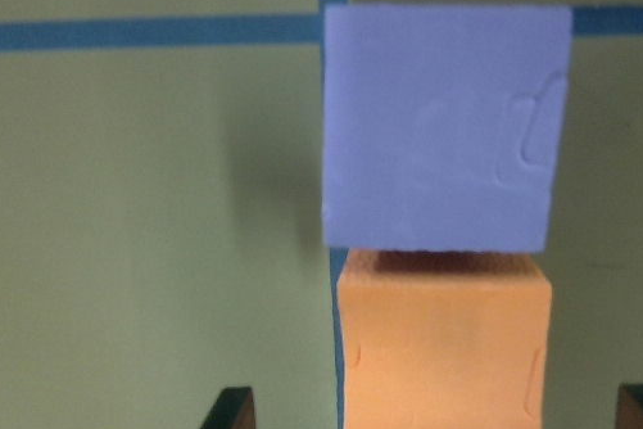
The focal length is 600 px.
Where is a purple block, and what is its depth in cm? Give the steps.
Position in the image: (445, 96)
Endpoints: (444, 250), (448, 7)
Apparent span = sqrt((448 - 444)**2 + (250 - 7)**2) = 243 px
Real span ~ 5.8 cm
Depth = focal length * real span / apparent span = 600 * 5.8 / 243 = 14.3 cm
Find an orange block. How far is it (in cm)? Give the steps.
Position in the image: (445, 329)
Endpoints: (345, 365), (543, 370)
Apparent span = sqrt((543 - 345)**2 + (370 - 365)**2) = 198 px
Real span ~ 5.4 cm
Depth = focal length * real span / apparent span = 600 * 5.4 / 198 = 16.4 cm
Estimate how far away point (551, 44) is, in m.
0.141
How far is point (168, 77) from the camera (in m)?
0.206
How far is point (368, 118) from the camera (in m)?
0.146
